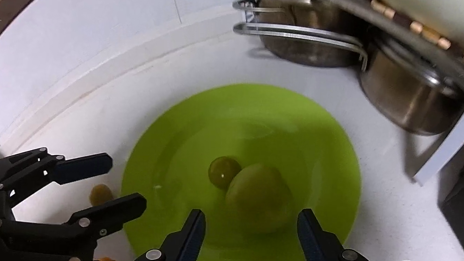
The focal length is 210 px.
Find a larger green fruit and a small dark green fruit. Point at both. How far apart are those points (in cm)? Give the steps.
Larger green fruit: pixel (258, 196), depth ≈ 13.8 cm
Small dark green fruit: pixel (223, 171), depth ≈ 17.9 cm
Difference in the image plane ≈ 3.1 cm
Depth difference = 17.9 - 13.8 = 4.1 cm
Distance = sqrt(difference in the image plane^2 + depth difference^2) = sqrt(3.1^2 + 4.1^2) = 5.1 cm
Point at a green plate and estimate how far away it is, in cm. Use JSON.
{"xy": [318, 139], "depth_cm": 19.6}
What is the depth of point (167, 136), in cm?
21.6
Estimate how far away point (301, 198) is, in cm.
17.3
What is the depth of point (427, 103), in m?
0.17
